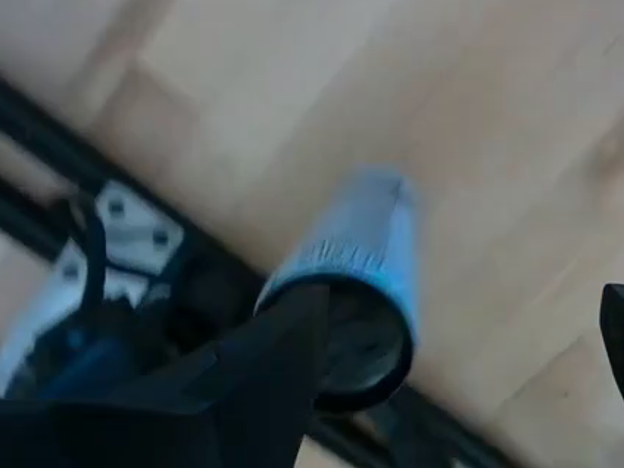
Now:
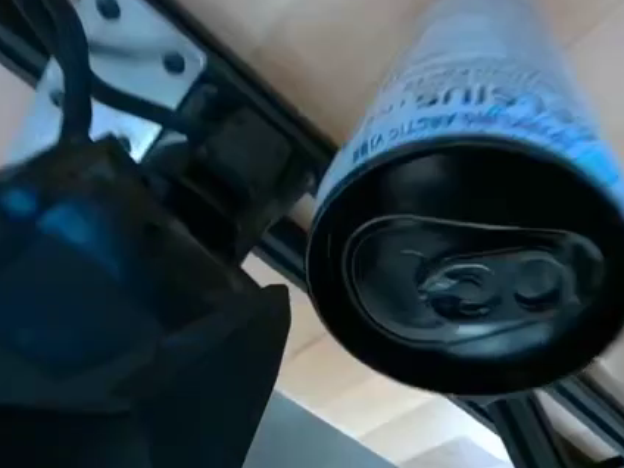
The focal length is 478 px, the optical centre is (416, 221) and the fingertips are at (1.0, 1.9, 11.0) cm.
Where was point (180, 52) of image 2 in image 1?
[165, 231]
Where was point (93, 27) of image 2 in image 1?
[107, 224]
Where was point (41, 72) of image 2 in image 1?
[58, 253]
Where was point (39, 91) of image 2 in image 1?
[56, 268]
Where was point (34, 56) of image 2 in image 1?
[55, 244]
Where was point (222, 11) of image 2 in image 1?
[196, 200]
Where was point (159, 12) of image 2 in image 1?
[151, 206]
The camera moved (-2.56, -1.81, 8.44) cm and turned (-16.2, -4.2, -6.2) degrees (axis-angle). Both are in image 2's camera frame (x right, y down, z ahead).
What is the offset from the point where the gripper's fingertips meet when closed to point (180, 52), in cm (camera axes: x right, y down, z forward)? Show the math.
Same point in image 1: (165, 231)
Lens distortion: small
Corrected for the turn = (165, 231) rotated by (16.2, 4.2, 6.2) degrees = (207, 69)
Disparity in x = 207 − 180 = 27 px
Pixels from centre = 207 − 416 = -209 px
Depth = (focal length × move right − pixels from centre × move ahead) ÷ disparity = (478 × (-2.56) − (-209) × 8.44) ÷ 27 = (-1223.68 − (-1763.96)) ÷ 27 = 540.28 ÷ 27 = 20.0 cm
Right of the camera = (x − centre x) × depth ÷ focal length = (180 − 416) × 20.0 ÷ 478 = -9.9 cm
Down from the camera = (y − centre y) × depth ÷ focal length = (52 − 221) × 20.0 ÷ 478 = -7.1 cm
From the fingertips = (right, down, depth) − fingertips = (-9.9, -7.1, 20.0) − (1.0, 1.9, 11.0) = (-10.9, -9.0, 9.0) cm
Is that point where the fingertips would close? no
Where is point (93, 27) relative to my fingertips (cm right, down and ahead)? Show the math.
Same point in image 1: (107, 224)
Lens distortion: small
Corrected for the turn = (107, 224) rotated by (16.2, 4.2, 6.2) degrees = (150, 56)
Disparity in x = 150 − 93 = 57 px
Pixels from centre = 150 − 416 = -266 px
Depth = (focal length × move right − pixels from centre × move ahead) ÷ disparity = (478 × (-2.56) − (-266) × 8.44) ÷ 57 = (-1223.68 − (-2245.04)) ÷ 57 = 1021.36 ÷ 57 = 17.9 cm
Right of the camera ≈ -12.3 cm
Down from the camera ≈ -7.3 cm
From the fingertips = (right, down, depth) − fingertips = (-12.3, -7.3, 17.9) − (1.0, 1.9, 11.0) = (-13.3, -9.2, 6.9) cm
Is that point where the fingertips would close? no
